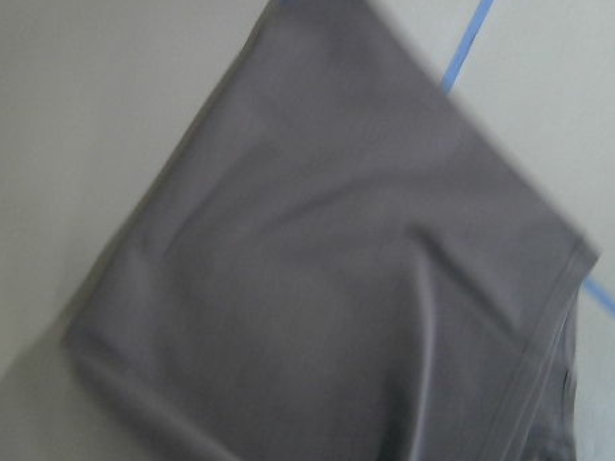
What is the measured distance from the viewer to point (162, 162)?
356mm

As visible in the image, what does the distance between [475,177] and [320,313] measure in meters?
0.17

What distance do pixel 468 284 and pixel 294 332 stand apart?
14.7cm

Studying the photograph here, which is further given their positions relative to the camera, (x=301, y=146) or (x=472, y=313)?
(x=472, y=313)

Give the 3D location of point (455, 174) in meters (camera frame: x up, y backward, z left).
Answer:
(0.040, -0.467, -0.107)

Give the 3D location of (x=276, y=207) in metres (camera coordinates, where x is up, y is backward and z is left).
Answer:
(0.014, -0.389, 0.019)

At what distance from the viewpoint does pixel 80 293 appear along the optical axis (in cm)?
32.3

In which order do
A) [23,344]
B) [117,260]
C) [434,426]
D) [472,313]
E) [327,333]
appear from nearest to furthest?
[23,344] → [117,260] → [327,333] → [434,426] → [472,313]

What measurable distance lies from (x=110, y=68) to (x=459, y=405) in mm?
315

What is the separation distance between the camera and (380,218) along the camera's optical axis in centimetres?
42.7

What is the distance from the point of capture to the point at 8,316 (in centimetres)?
30.5

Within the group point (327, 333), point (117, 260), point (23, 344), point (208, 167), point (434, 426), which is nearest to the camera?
point (23, 344)

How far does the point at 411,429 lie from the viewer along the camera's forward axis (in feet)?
1.36

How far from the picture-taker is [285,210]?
0.39 meters

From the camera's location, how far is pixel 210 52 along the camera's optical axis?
379 mm

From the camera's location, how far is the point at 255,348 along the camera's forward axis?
369mm

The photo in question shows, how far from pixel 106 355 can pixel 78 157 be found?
4.17 inches

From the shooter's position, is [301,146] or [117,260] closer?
[117,260]

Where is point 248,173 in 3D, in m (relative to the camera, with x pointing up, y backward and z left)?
(0.034, -0.381, 0.036)

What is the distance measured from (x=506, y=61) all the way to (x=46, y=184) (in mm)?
365

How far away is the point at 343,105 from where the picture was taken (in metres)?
0.42

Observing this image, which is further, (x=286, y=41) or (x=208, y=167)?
(x=286, y=41)

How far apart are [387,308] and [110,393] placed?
0.611 ft
